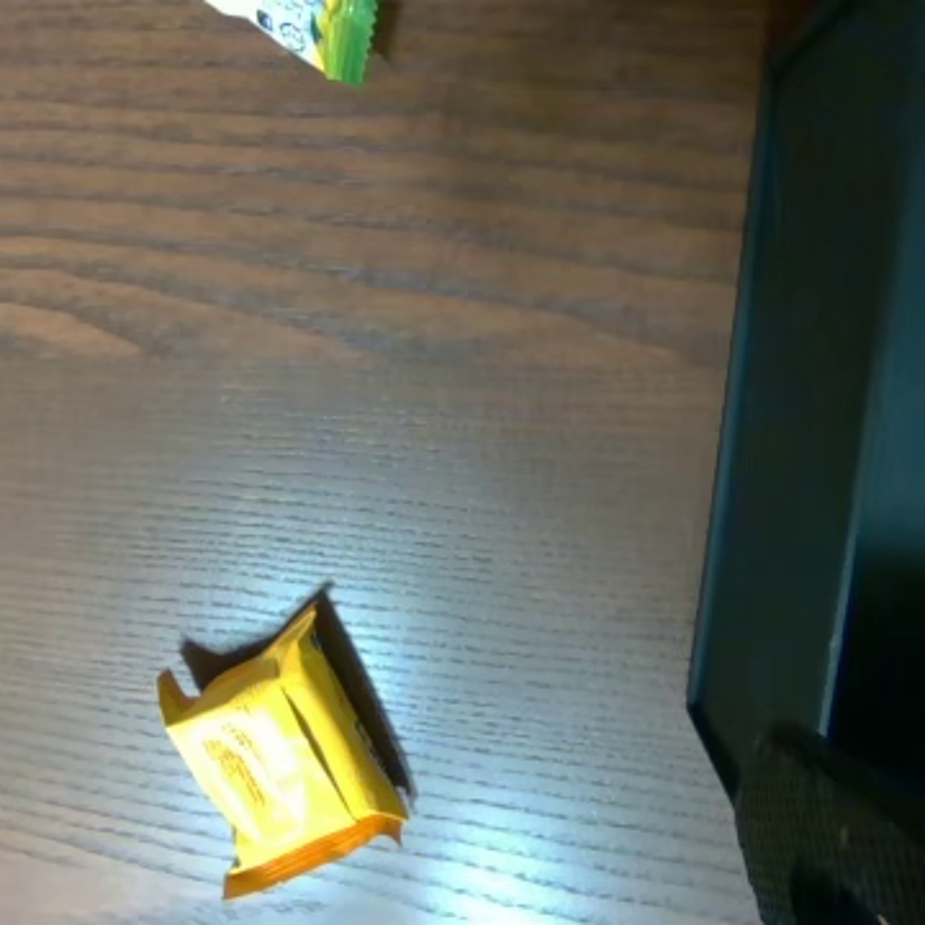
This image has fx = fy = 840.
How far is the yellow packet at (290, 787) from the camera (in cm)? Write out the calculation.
True size ≈ 6.6 cm
Edges: (244, 663), (320, 865)
Size in the image = √((320 - 244)² + (865 - 663)²) = 216 px
Distance = focal length × true size / size in the image = 840 × 6.6 / 216 = 25.7 cm
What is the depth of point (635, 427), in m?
0.238
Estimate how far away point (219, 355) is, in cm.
25.6
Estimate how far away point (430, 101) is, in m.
0.234
